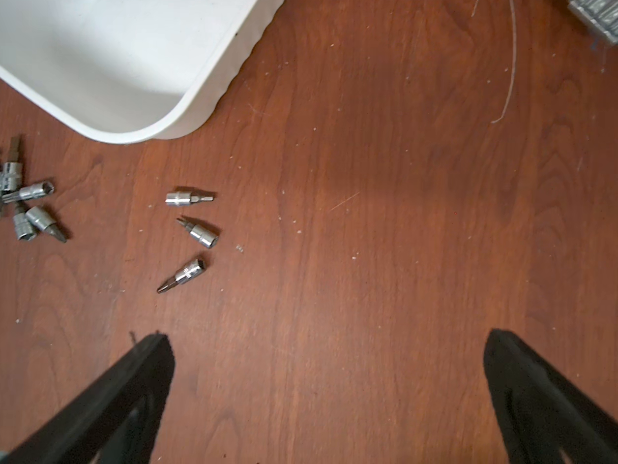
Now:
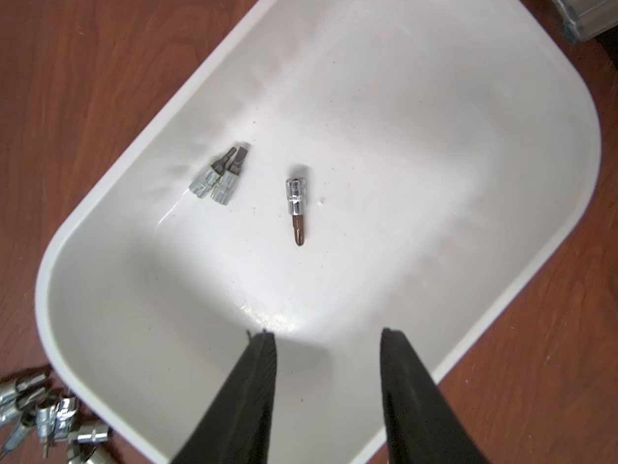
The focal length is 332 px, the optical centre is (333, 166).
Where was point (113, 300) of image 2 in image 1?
[25, 45]
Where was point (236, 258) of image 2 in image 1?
[131, 36]
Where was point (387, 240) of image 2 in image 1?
[247, 2]
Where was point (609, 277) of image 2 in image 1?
[444, 1]
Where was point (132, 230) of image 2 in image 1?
[45, 15]
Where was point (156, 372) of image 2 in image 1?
[57, 83]
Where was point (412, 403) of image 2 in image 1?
on the gripper
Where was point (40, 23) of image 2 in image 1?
out of view
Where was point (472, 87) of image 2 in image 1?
out of view
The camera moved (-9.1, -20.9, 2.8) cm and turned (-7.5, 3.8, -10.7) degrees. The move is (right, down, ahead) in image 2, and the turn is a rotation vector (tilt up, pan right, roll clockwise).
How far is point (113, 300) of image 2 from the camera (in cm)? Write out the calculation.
Same point in image 1: (25, 45)
Lens distortion: small, but non-square pixels can throw off triangulation
Estimated depth ≈ 17.0 cm
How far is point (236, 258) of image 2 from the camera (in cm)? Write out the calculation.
Same point in image 1: (131, 36)
Lens distortion: small, but non-square pixels can throw off triangulation
Estimated depth ≈ 20.4 cm
